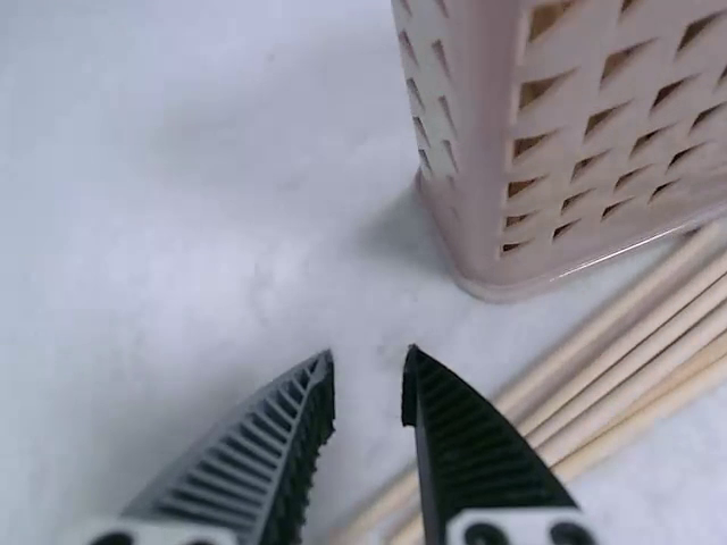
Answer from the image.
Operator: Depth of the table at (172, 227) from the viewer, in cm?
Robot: About 23.9 cm.
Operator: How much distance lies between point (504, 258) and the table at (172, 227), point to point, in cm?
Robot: 15.2 cm
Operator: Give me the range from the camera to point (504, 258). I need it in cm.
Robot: 17.5 cm, roughly.
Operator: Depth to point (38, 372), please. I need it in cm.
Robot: About 21.6 cm from the camera.
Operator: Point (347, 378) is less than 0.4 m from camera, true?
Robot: yes
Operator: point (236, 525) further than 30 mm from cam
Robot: yes
